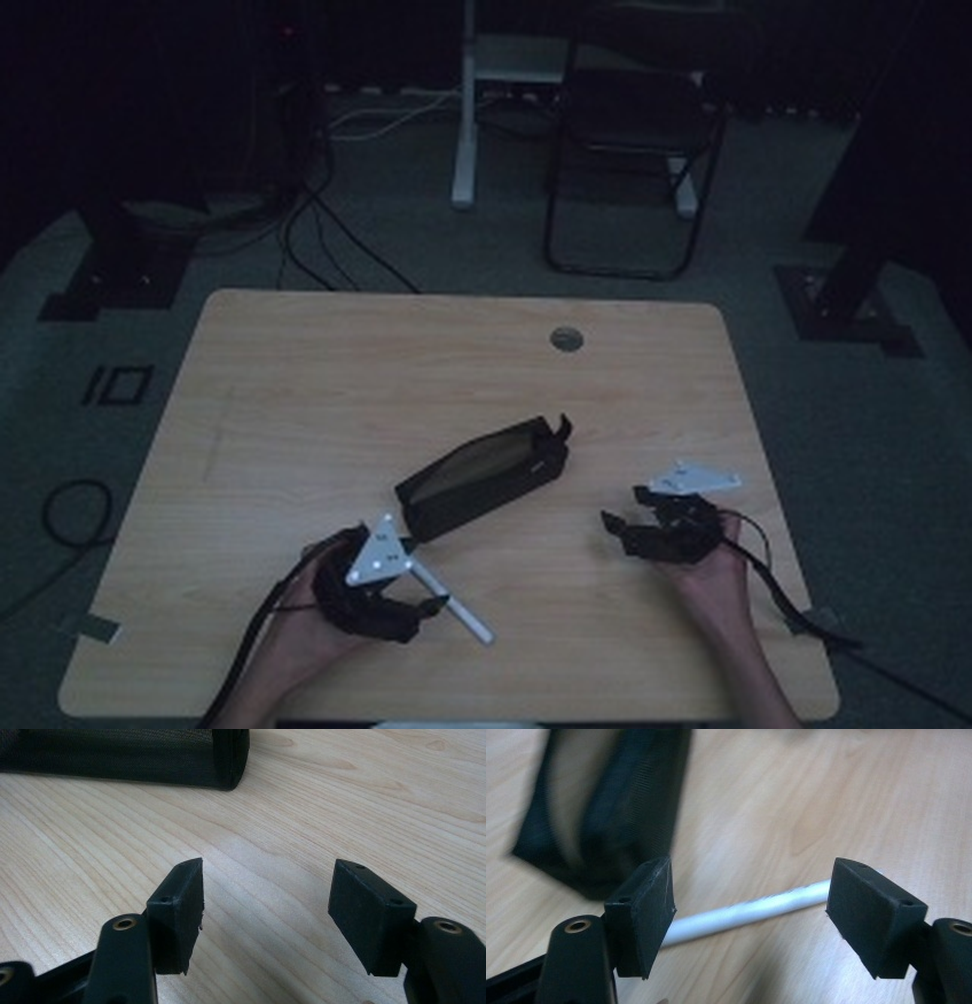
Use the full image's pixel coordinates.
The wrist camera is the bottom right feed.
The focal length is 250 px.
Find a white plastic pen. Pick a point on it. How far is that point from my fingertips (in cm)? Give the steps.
Where the fingertips would meet: at (750, 883), depth ≈ 11.4 cm
White plastic pen: at (750, 908), depth ≈ 15.1 cm
Ahead = object depth − fingertip depth = 15.1 − 11.4 = 3.7 cm
Right of the fingertips ≈ 0.3 cm
Down from the fingertips ≈ 1.8 cm
Distance = √(ahead² + right² + down²) = √(3.7² + 0.3² + 1.8²) = 4.1 cm
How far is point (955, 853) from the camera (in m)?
0.172
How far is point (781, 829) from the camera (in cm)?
18.8
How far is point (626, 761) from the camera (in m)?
0.125
